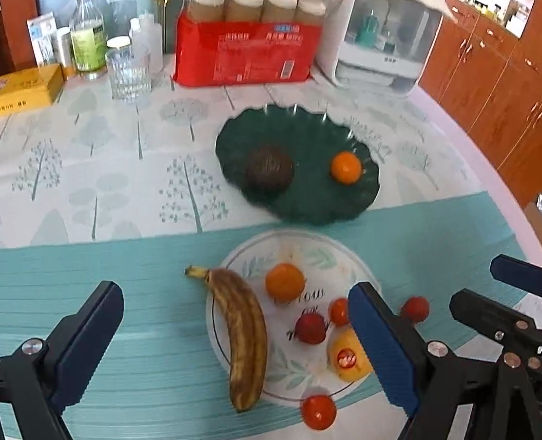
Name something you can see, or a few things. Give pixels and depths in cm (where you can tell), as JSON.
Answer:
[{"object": "drinking glass", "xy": [128, 76]}, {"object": "yellow tin", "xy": [21, 96], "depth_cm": 38.1}, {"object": "white plate", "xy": [297, 380], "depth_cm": 26.6}, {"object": "dark green plate", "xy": [311, 205], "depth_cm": 39.1}, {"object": "avocado", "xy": [268, 167], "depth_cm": 35.1}, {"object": "overripe banana", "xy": [245, 337], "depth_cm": 25.1}]

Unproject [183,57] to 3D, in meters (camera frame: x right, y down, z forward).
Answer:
(-0.148, -0.287, 0.456)

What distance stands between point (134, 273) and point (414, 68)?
69.7 centimetres

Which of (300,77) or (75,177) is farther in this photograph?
(300,77)

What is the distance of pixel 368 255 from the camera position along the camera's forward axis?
1.215 ft

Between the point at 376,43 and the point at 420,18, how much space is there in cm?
13.1

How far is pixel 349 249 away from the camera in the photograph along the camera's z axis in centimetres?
37.0

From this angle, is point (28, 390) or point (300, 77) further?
point (300, 77)

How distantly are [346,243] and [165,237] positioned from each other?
0.22 metres

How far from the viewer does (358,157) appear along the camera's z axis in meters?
0.45

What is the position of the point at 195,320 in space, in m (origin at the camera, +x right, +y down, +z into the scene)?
(-0.073, 0.102, 0.281)

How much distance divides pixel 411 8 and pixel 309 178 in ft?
1.54

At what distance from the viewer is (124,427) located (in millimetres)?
201

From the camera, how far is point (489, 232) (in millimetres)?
451

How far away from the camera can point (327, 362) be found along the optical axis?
0.926 ft

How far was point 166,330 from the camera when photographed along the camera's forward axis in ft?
0.88

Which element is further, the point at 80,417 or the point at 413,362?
the point at 80,417

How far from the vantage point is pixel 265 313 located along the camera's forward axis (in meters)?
0.30
